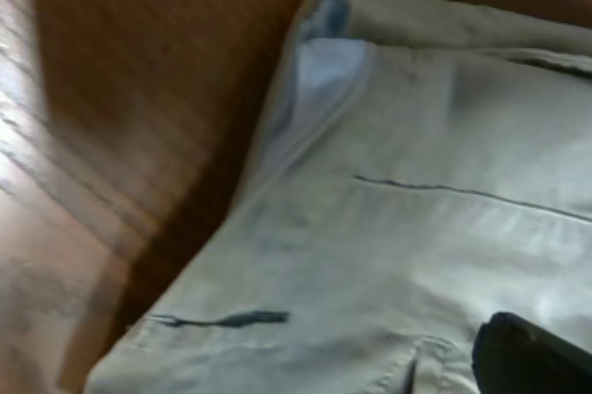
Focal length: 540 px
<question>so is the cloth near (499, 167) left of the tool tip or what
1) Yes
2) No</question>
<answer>2</answer>
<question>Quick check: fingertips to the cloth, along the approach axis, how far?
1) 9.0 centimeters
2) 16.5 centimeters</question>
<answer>1</answer>
